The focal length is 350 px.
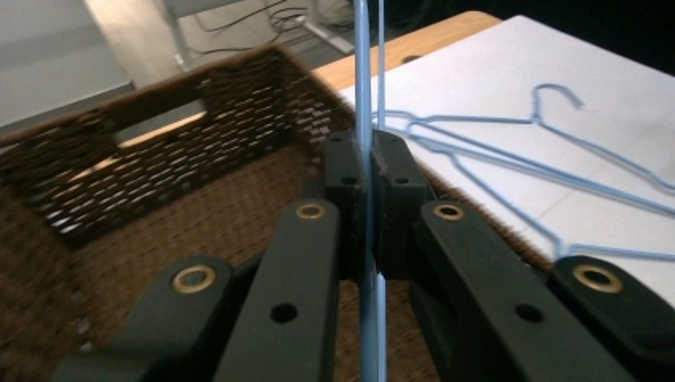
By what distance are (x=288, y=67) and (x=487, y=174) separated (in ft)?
0.802

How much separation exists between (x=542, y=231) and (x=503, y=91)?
240 millimetres

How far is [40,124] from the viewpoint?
0.261 meters

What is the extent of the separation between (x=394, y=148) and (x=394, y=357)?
0.210m

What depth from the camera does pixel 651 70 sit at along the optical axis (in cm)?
52.3

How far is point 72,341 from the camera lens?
0.244 m

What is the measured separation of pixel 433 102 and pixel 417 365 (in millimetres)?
339

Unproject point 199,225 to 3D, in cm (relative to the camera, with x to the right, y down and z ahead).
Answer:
(-13.5, 3.3, 33.7)

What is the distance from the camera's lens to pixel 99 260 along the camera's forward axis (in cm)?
31.2

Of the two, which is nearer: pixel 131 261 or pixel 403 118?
pixel 131 261

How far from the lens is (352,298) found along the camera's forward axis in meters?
0.289

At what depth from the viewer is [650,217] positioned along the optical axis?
1.145 feet

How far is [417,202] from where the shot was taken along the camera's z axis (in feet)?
0.281

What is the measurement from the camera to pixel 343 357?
0.852 feet

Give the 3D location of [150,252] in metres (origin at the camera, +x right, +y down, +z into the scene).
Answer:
(-0.173, 0.056, 0.318)

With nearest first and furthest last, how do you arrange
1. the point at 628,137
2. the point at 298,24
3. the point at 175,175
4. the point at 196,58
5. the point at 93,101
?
the point at 175,175, the point at 628,137, the point at 93,101, the point at 196,58, the point at 298,24

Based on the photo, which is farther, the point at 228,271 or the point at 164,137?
the point at 164,137

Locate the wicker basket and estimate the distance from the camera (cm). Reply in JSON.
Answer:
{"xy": [159, 183], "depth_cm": 35.4}
